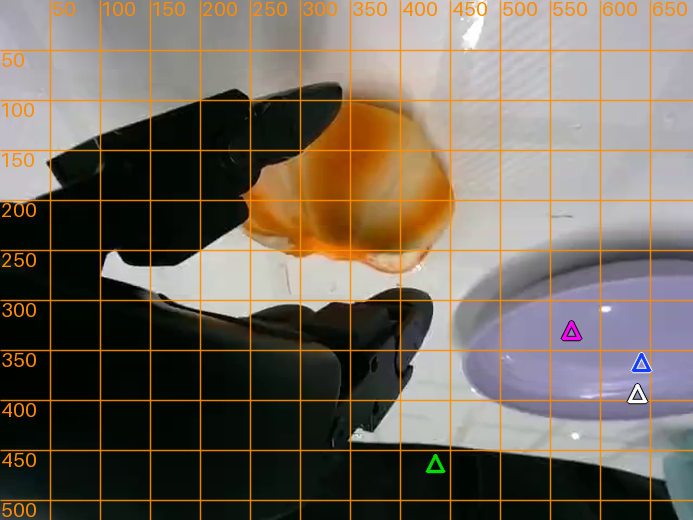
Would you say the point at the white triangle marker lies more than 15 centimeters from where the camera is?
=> yes
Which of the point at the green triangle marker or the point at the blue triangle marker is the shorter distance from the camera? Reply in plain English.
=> Out of the point at the green triangle marker and the point at the blue triangle marker, closest to the camera is the point at the blue triangle marker.
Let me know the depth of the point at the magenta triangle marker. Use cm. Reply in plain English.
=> In this image, the depth of the point at the magenta triangle marker is roughly 28.5 centimeters.
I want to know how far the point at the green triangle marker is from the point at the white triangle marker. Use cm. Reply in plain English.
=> The real-world distance between the point at the green triangle marker and the point at the white triangle marker is approximately 51.1 centimeters.
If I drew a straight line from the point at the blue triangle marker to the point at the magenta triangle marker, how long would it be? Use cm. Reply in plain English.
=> Going straight from the point at the blue triangle marker to the point at the magenta triangle marker covers 6.8 centimeters.
